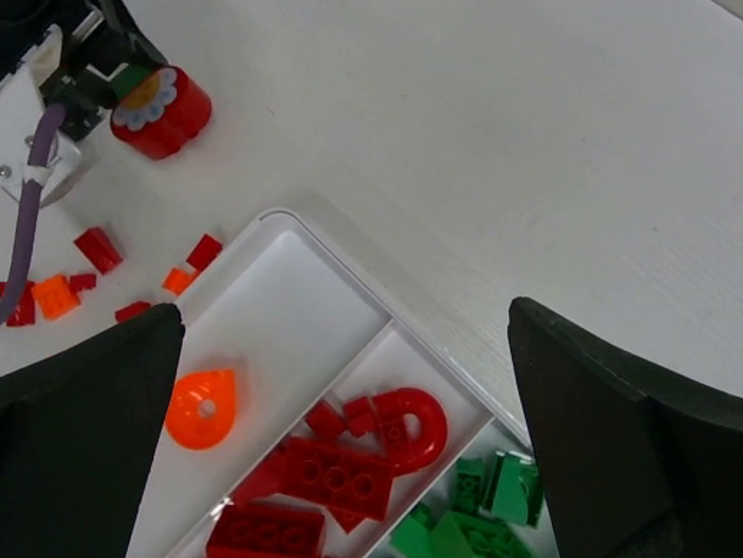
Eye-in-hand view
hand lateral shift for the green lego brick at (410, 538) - Right by 3.1 cm
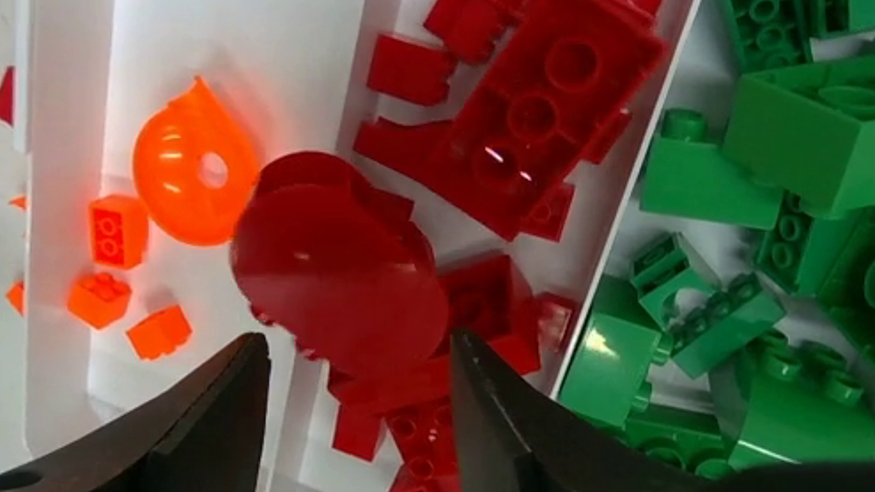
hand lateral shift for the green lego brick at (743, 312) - Right by 10.4 cm
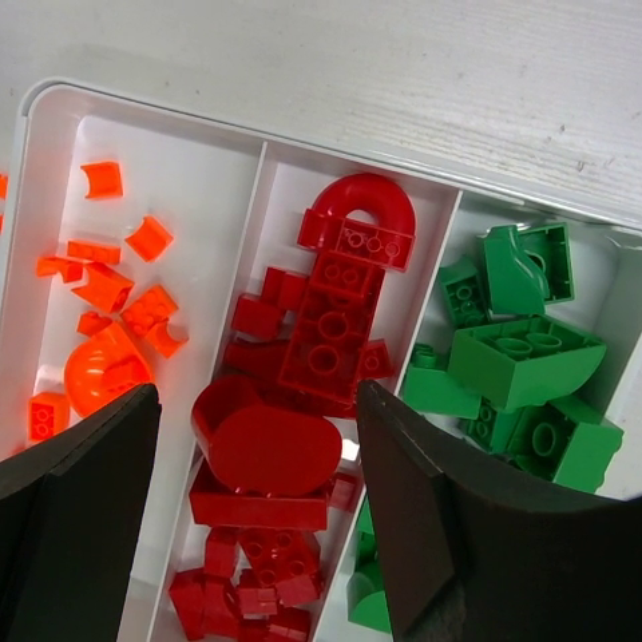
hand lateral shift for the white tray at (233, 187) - Left by 1.4 cm
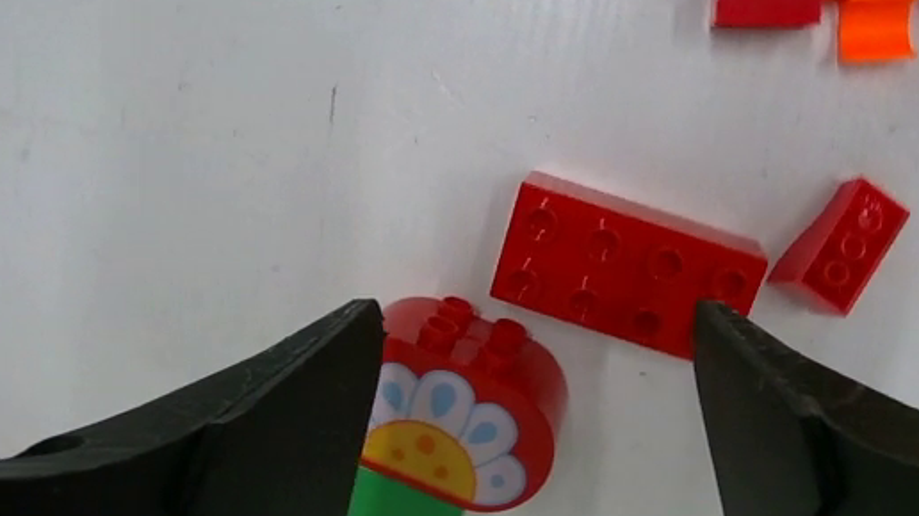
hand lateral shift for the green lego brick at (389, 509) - Left by 3.8 cm
